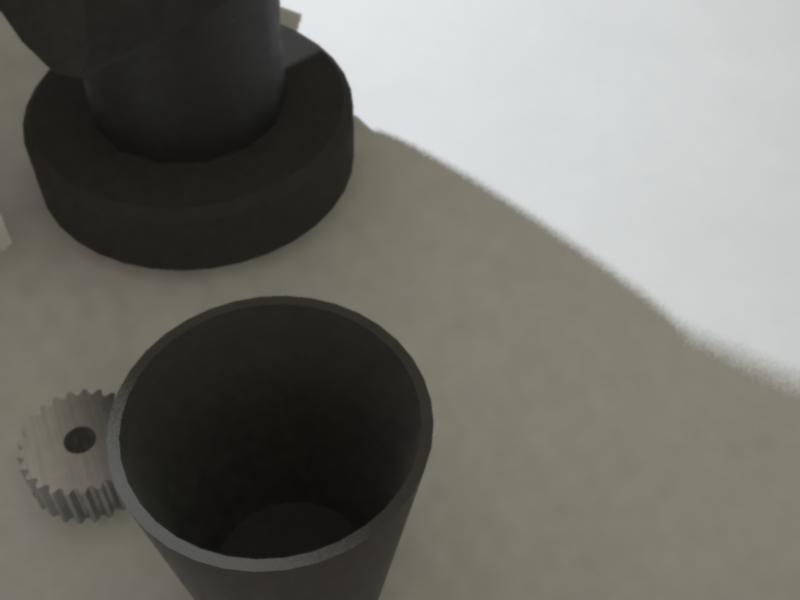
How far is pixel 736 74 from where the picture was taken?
0.496 meters

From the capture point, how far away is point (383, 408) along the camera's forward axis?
280 millimetres

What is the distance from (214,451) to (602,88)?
0.284 metres

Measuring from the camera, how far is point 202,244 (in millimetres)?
388

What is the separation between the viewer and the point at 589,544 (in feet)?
1.086

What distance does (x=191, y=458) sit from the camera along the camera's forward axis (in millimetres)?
292

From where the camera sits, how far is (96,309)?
39.0 cm

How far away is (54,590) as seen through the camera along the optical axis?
31.6 centimetres

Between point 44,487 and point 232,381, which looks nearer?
point 232,381

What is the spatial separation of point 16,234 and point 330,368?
19.5 cm

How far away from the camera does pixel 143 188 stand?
1.259 ft

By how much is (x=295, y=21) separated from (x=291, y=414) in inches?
10.93

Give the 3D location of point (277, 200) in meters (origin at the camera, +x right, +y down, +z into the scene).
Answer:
(-0.048, -0.039, 0.388)

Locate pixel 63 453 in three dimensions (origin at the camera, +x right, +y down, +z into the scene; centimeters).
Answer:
(-11.0, 5.0, 32.6)

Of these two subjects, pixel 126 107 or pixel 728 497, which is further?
pixel 126 107

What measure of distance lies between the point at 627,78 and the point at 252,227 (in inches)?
8.42

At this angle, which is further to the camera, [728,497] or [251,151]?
[251,151]
